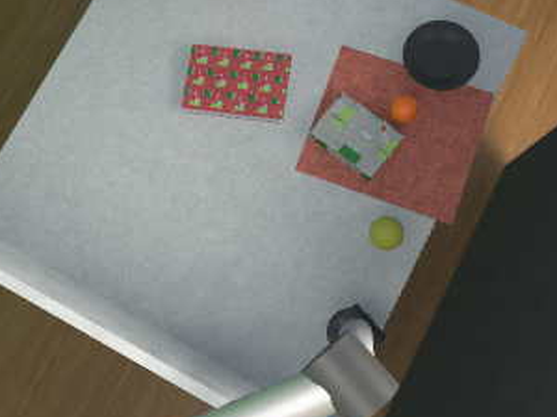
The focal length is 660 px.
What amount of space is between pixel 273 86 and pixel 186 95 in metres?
0.211

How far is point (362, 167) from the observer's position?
152.0 centimetres

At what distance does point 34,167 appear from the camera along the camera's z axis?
5.169 feet

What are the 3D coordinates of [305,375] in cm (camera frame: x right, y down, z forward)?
(3.2, 20.4, 81.8)

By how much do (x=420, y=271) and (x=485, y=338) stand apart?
78.2 cm

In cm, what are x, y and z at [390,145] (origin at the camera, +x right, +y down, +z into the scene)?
(25.6, -14.6, 152.9)

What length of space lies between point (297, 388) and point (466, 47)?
1.082m

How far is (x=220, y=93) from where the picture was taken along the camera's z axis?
1.571 m

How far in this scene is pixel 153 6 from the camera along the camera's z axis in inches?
64.94

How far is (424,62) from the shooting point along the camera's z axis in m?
1.605

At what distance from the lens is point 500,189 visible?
7.720 ft

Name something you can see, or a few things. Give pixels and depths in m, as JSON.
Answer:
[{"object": "book", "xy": [236, 84], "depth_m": 1.574}, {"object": "plate", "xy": [440, 56], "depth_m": 1.606}, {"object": "box", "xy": [355, 136], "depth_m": 1.534}]

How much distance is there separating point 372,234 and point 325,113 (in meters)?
0.302

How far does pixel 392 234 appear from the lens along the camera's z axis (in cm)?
146.4

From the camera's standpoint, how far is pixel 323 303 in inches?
59.36
